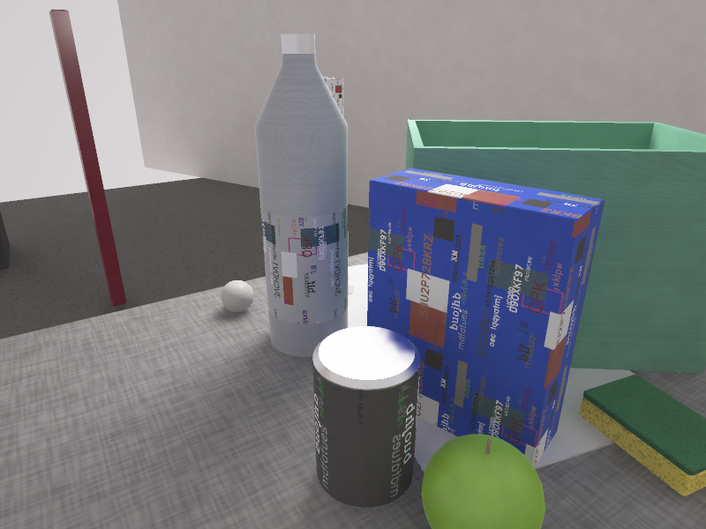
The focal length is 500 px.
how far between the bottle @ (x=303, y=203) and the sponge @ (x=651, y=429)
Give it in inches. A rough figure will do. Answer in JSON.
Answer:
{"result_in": 13}
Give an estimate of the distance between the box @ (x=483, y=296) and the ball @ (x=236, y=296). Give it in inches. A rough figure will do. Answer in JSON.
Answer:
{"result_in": 13}
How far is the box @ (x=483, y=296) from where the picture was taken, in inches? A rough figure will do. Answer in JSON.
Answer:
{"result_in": 14}
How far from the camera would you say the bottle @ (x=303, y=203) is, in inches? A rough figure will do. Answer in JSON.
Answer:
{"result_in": 18}
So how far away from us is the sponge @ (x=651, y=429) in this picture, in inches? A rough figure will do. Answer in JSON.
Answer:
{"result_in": 15}
